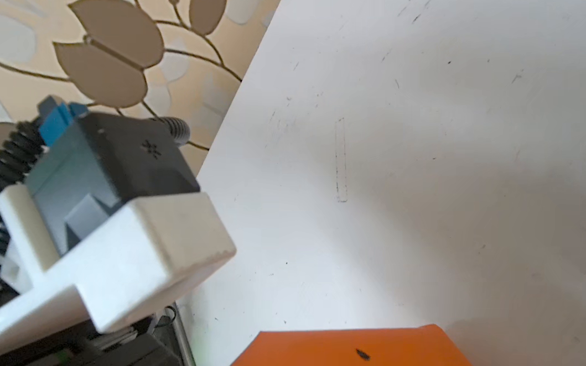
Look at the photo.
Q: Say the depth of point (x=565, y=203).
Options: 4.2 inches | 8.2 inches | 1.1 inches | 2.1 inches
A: 8.2 inches
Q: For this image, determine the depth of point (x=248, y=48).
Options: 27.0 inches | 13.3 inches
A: 27.0 inches
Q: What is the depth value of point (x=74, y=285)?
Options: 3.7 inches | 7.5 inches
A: 3.7 inches
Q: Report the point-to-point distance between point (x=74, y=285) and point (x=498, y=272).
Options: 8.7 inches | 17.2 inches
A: 8.7 inches
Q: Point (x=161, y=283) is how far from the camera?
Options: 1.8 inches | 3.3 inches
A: 3.3 inches
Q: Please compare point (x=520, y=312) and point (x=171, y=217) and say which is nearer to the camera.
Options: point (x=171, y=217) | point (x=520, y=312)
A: point (x=171, y=217)
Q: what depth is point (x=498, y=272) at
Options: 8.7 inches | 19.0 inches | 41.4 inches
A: 8.7 inches
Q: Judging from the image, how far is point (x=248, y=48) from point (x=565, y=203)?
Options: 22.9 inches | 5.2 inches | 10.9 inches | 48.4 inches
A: 22.9 inches
